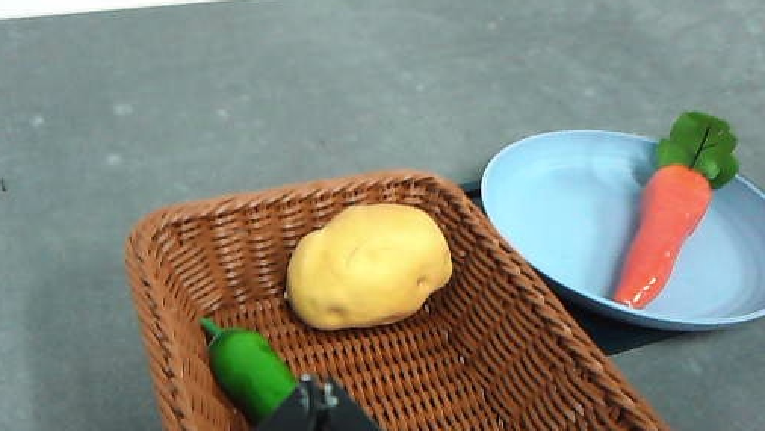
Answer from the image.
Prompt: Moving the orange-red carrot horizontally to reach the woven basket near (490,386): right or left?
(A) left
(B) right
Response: (A) left

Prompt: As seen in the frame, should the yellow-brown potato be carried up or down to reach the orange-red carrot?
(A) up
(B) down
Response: (A) up

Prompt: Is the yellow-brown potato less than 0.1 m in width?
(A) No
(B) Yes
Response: (B) Yes

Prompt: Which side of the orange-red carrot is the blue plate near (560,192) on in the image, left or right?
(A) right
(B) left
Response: (B) left

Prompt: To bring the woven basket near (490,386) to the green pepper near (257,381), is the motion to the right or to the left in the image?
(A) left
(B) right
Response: (A) left

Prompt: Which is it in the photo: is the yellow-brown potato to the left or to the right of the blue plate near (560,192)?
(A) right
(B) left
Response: (B) left

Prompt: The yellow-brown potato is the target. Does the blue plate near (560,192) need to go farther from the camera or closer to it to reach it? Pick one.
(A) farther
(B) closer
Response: (B) closer

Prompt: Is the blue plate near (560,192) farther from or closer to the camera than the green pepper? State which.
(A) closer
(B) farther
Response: (B) farther

